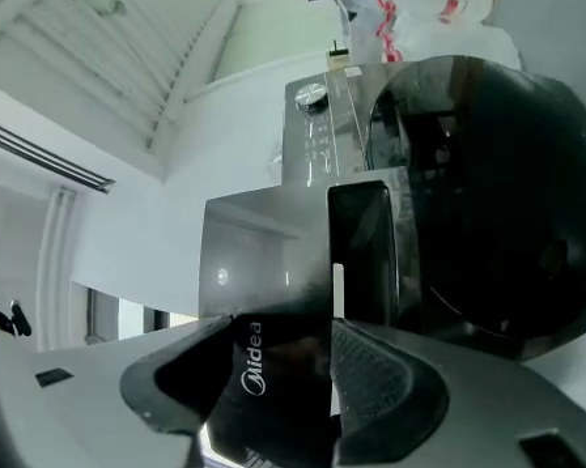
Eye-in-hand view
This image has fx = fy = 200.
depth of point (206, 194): 1.47 m.
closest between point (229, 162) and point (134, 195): Point (229, 162).
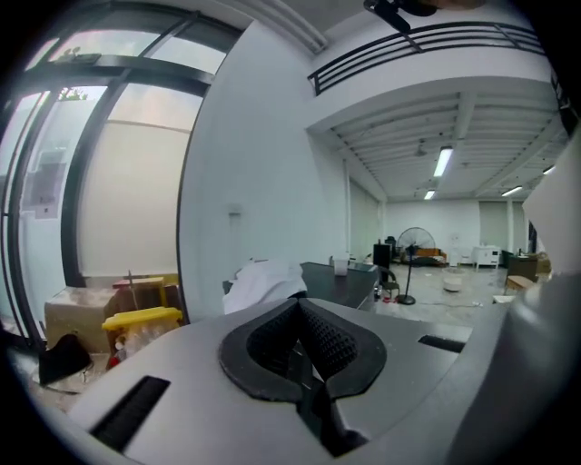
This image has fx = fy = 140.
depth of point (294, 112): 1.36 m.
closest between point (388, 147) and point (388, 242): Point (388, 147).
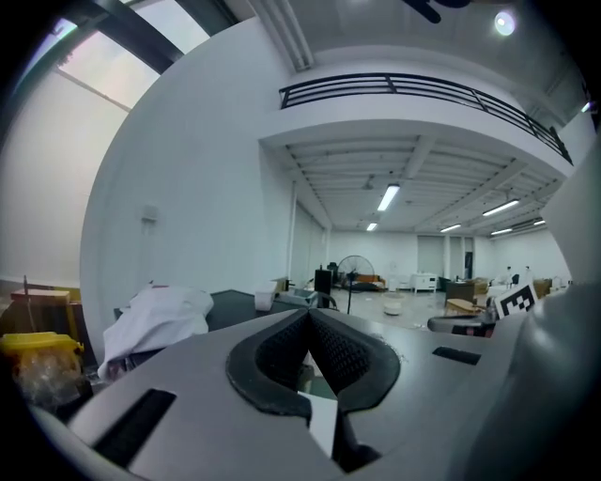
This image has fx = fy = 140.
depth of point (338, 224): 5.77 m.
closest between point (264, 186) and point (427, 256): Point (264, 186).
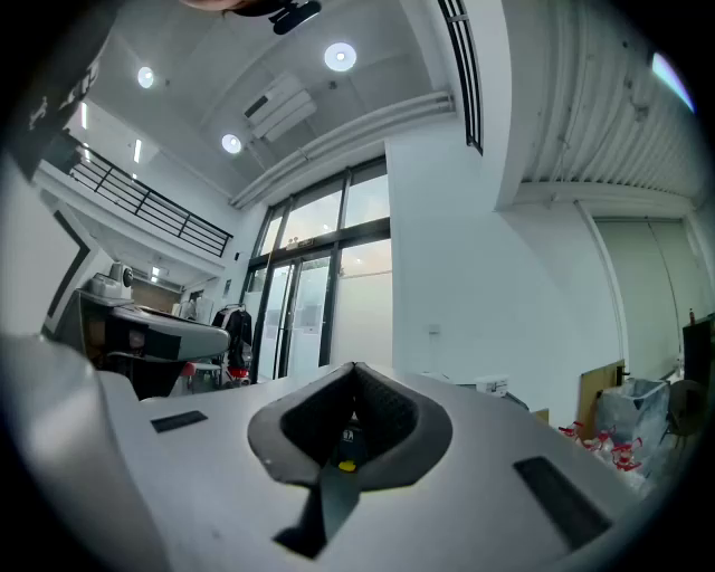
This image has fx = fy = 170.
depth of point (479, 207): 1.47 m.
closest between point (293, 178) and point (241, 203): Point (293, 178).
